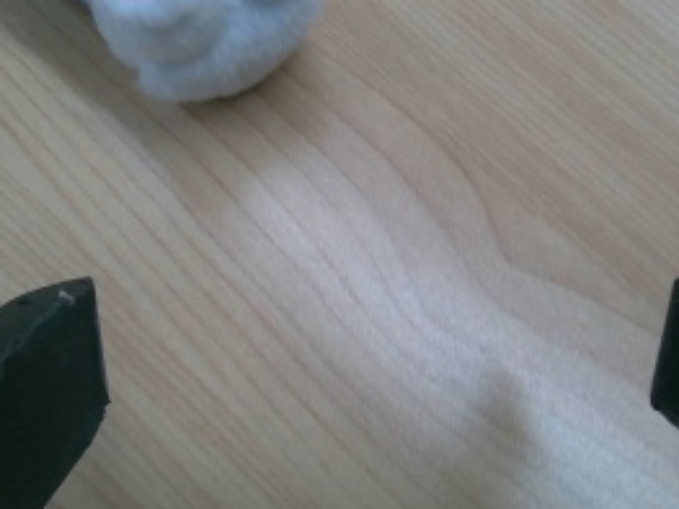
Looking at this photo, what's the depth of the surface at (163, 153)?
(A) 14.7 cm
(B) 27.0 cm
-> (A)
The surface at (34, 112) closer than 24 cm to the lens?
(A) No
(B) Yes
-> (B)
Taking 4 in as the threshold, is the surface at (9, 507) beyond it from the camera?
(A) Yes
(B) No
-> (B)
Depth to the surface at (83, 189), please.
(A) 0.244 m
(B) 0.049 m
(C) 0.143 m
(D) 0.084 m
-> (C)
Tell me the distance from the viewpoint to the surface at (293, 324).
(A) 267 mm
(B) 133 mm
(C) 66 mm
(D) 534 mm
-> (B)
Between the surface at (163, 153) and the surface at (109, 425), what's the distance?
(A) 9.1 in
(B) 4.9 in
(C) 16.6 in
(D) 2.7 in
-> (D)
